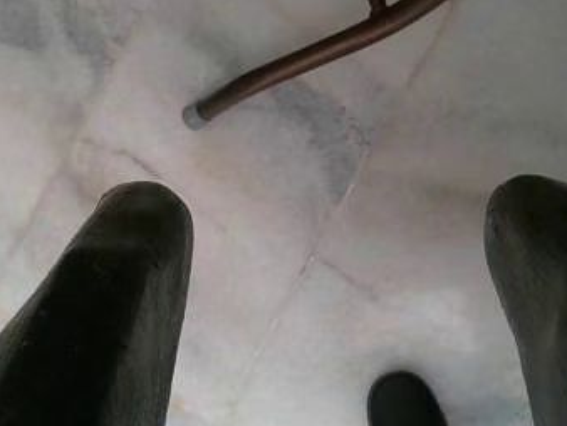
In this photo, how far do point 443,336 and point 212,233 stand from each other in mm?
250

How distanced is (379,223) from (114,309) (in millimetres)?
627

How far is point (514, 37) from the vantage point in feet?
2.280

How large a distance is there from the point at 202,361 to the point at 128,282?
63.0 cm

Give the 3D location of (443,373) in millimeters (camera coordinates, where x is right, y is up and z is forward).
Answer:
(155, -154, 664)

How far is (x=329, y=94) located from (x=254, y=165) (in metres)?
0.107

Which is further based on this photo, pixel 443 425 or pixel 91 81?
pixel 91 81

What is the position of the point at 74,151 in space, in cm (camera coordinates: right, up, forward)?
(-22.0, 6.5, 72.6)

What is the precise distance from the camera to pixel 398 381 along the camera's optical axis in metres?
0.661

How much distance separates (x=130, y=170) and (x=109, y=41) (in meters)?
0.146

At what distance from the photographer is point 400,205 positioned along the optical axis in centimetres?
68.7

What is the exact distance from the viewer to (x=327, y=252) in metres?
0.687

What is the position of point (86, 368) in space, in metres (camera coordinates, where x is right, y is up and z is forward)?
(-0.018, -0.014, 0.064)

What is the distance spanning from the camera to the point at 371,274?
2.234 feet

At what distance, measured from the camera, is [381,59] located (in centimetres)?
70.6

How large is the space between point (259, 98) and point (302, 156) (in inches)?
3.07

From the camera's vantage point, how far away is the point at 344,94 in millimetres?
706

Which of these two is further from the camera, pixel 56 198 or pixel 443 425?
pixel 56 198

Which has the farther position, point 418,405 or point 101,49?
point 101,49

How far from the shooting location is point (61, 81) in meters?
0.737

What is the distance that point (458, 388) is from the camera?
0.661 metres
